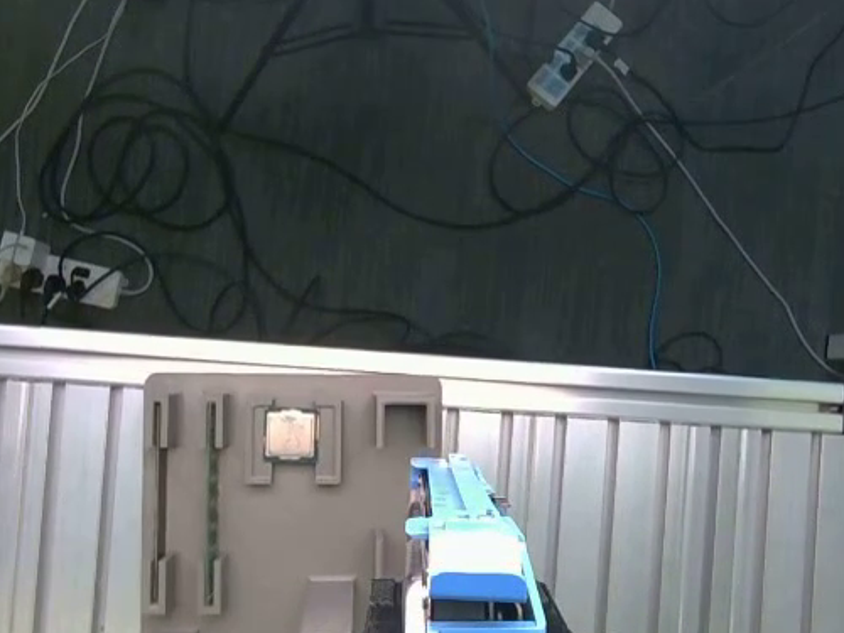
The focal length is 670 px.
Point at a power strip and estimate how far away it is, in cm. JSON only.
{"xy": [556, 80], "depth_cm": 133.3}
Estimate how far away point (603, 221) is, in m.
1.340
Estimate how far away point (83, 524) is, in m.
0.458
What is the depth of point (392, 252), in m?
1.311
